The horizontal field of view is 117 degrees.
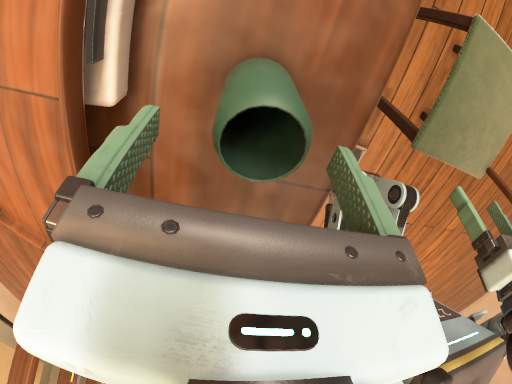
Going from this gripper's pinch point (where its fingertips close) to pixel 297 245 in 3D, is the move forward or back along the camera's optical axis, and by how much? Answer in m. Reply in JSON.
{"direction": "back", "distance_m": 0.084}

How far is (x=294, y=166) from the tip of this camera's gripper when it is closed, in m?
0.032

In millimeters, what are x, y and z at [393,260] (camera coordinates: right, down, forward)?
(44, 22, 70)

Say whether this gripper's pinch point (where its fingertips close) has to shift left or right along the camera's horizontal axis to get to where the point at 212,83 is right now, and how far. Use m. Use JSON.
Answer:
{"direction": "left", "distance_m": 0.035}

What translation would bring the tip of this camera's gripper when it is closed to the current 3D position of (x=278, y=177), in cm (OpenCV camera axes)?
(1.8, 2.4, 0.3)

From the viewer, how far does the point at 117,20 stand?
0.447ft

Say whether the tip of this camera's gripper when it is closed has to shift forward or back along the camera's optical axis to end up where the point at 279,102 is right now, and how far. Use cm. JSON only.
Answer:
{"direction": "back", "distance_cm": 2.6}

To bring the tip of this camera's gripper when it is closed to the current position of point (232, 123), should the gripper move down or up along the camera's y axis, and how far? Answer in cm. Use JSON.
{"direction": "up", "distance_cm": 2.3}

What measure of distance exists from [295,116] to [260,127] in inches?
3.72

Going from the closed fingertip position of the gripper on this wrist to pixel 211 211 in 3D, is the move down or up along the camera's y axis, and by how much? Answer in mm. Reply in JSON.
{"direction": "down", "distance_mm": 38}

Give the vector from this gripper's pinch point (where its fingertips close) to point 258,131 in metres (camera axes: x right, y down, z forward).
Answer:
(0.006, -0.019, 0.062)

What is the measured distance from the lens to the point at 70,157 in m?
0.163

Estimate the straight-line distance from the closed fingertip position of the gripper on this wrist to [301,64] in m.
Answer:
0.101

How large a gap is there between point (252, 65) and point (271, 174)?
0.273ft

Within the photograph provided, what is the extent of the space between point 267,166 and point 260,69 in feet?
0.222

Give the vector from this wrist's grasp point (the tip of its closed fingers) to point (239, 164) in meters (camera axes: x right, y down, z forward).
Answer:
(-0.007, 0.014, 0.017)

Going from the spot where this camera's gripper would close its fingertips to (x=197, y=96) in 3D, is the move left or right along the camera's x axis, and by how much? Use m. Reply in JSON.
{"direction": "left", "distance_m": 0.049}

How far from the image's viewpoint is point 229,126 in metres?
0.191

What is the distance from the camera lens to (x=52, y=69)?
13.3cm

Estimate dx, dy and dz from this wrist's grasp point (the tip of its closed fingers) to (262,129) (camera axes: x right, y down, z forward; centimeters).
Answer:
(1.0, -2.1, 6.4)
